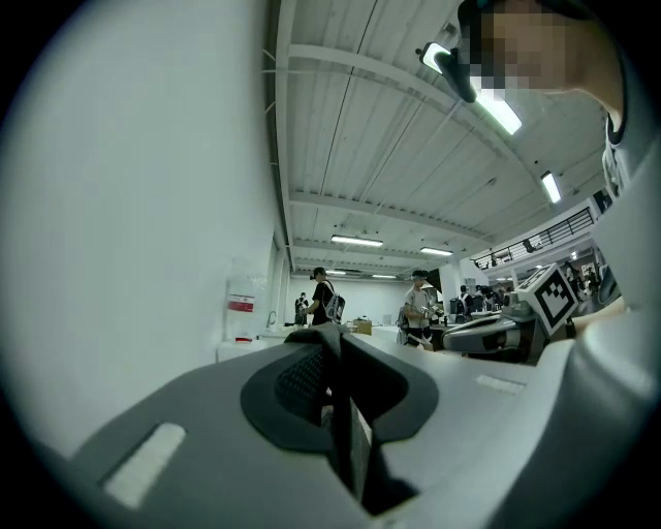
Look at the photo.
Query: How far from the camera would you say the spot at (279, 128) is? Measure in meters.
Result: 1.19m
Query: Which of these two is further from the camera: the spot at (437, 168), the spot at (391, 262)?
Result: the spot at (391, 262)
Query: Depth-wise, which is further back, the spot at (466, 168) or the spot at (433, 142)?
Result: the spot at (466, 168)
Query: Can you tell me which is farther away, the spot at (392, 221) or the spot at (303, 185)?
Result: the spot at (392, 221)
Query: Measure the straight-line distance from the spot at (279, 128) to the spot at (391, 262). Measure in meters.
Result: 4.68m
